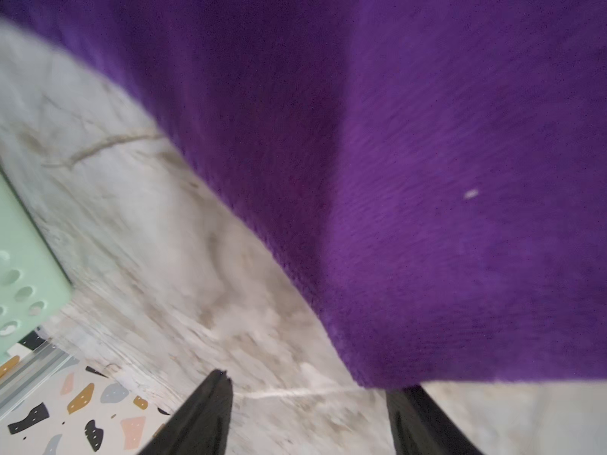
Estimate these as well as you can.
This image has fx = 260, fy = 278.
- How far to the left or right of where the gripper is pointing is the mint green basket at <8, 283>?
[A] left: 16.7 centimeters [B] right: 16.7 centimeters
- A
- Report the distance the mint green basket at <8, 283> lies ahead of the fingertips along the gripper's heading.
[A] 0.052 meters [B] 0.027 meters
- A
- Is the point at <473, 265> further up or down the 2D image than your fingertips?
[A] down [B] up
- B
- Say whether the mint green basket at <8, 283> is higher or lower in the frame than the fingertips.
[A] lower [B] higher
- B
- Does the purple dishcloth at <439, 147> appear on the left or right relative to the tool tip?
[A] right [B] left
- A
